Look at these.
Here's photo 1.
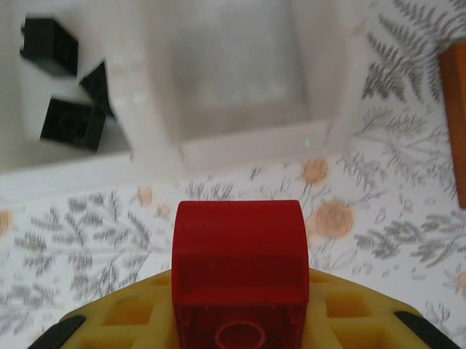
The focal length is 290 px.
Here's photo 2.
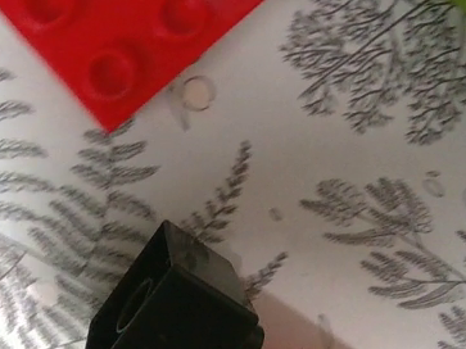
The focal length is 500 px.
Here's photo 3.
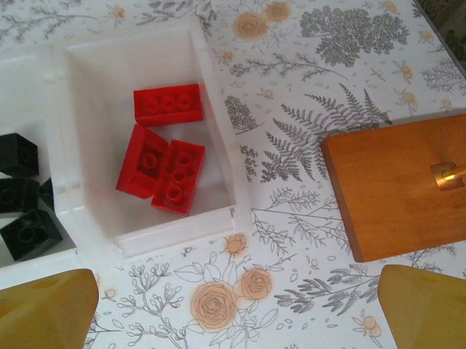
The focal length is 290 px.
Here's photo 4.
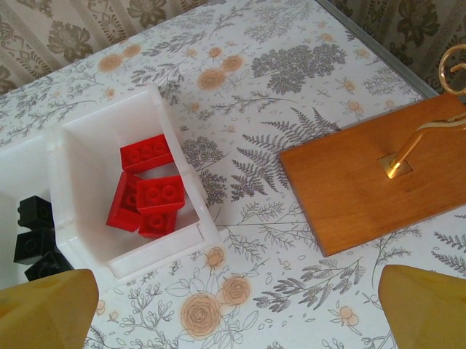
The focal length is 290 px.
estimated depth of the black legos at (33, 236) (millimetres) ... 310
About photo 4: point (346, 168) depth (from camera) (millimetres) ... 301
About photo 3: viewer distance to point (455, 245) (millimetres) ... 267
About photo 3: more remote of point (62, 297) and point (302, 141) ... point (302, 141)
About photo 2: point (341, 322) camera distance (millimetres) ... 127
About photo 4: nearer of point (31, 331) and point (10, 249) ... point (31, 331)
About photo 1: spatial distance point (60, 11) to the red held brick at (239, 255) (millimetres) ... 259
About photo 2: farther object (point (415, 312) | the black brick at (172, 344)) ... point (415, 312)
